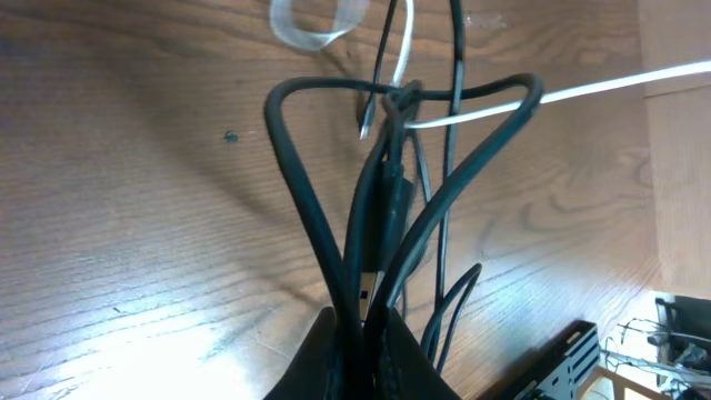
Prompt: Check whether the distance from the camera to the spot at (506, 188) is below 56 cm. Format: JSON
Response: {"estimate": true}

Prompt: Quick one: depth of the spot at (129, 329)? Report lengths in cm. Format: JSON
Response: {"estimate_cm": 21.5}

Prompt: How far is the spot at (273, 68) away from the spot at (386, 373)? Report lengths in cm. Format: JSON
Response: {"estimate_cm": 25.1}

